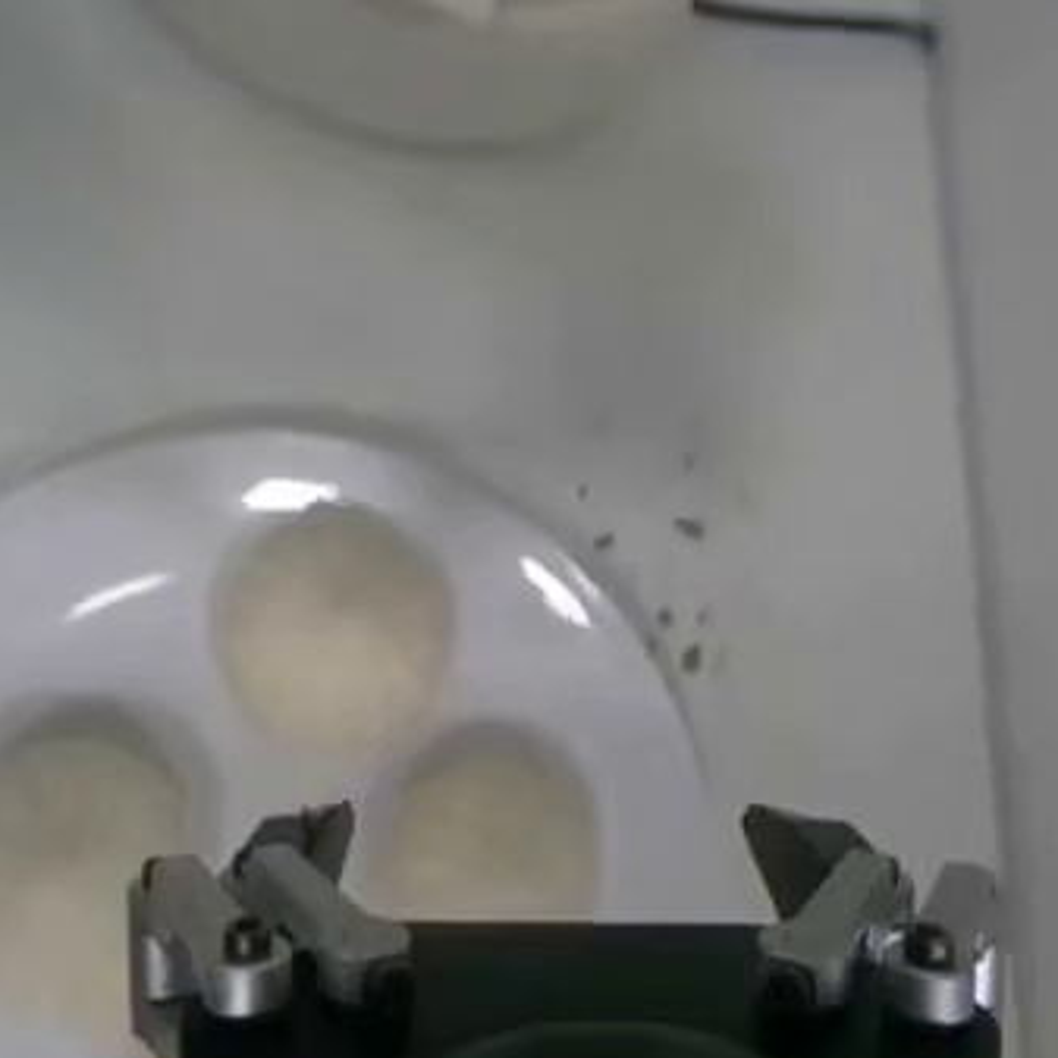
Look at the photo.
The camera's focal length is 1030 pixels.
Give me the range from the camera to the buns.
367 millimetres.

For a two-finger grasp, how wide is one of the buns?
87 millimetres.

